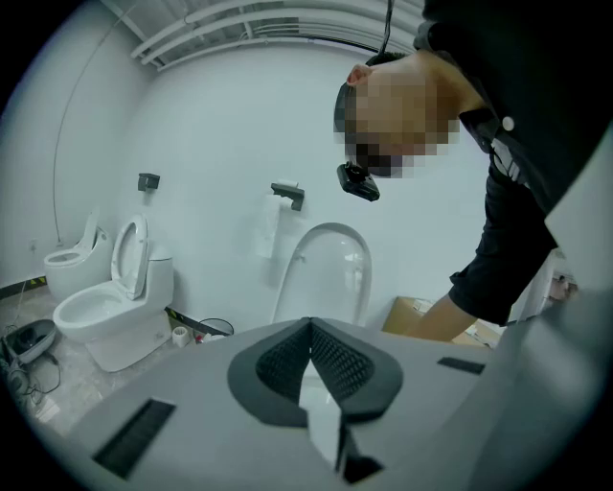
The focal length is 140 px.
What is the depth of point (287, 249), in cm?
79.7
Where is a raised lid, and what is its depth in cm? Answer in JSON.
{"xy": [329, 272], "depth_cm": 59.1}
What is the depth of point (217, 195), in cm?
76.1
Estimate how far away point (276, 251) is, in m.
0.80
